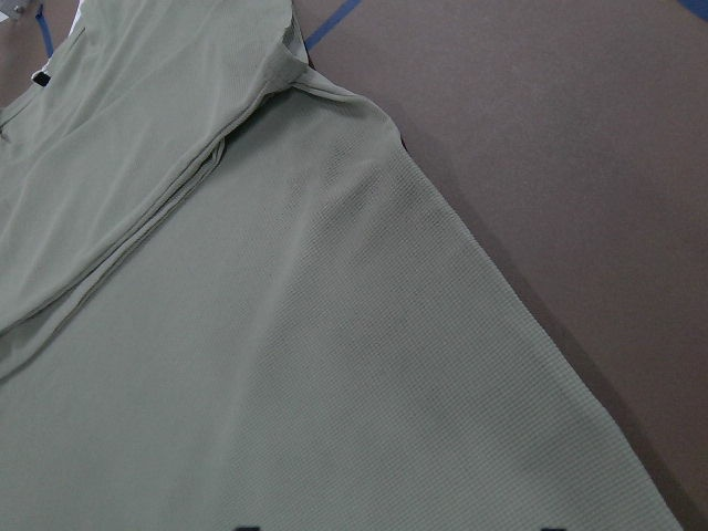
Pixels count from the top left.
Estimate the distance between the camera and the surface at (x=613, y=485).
208 mm
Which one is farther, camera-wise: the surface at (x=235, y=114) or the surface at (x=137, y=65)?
the surface at (x=137, y=65)
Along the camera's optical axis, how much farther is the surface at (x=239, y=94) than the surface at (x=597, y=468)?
143 mm
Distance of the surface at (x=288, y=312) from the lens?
306 mm
